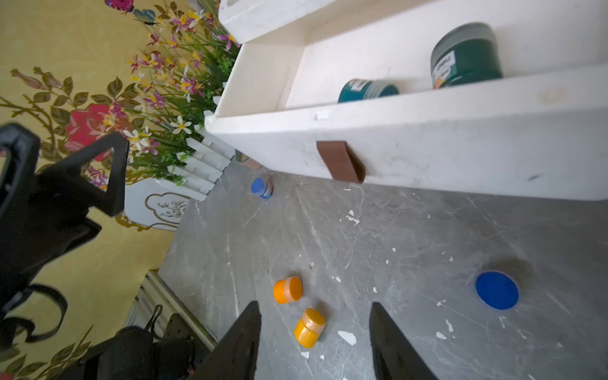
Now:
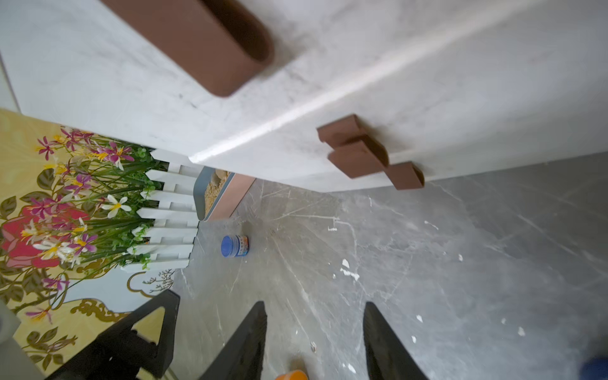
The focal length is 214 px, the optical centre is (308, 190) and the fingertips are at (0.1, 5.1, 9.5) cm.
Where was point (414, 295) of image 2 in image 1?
[394, 236]
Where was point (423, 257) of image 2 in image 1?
[406, 214]
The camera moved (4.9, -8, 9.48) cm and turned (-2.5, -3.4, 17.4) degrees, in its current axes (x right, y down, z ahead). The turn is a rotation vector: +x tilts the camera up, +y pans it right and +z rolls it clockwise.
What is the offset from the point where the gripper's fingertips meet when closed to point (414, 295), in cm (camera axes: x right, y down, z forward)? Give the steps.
Same point in image 1: (394, 236)
Lens distortion: small
Corrected for the turn = (394, 236) rotated by (2.5, 3.4, -17.4) degrees = (417, 197)
Disparity in y = 197 − 295 = -98 px
Pixels from centre = 197 − 190 = 7 px
Depth = (focal length × move down − pixels from centre × move ahead) ÷ disparity = (214 × (-8) − 7 × 9.48) ÷ (-98) = (-1712 − 66.36) ÷ (-98) = -1778.36 ÷ (-98) = 18.1 cm
Right of the camera ≈ 8.9 cm
Down from the camera ≈ 8.3 cm
Offset = (right, down, depth) − fingertips = (8.9, 8.3, 18.1) − (0.1, 5.1, 9.5) = (8.8, 3.2, 8.6) cm
Between the fingers? no
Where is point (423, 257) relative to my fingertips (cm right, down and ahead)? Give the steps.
Same point in image 1: (406, 214)
Lens distortion: small
Corrected for the turn = (406, 214) rotated by (2.5, 3.4, -17.4) degrees = (423, 172)
Disparity in y = 172 − 257 = -85 px
Pixels from centre = 172 − 190 = -18 px
Depth = (focal length × move down − pixels from centre × move ahead) ÷ disparity = (214 × (-8) − (-18) × 9.48) ÷ (-85) = (-1712 − (-170.64)) ÷ (-85) = -1541.36 ÷ (-85) = 18.1 cm
Right of the camera ≈ 9.7 cm
Down from the camera ≈ 5.3 cm
Offset = (right, down, depth) − fingertips = (9.7, 5.3, 18.1) − (0.1, 5.1, 9.5) = (9.6, 0.2, 8.6) cm
Between the fingers? no
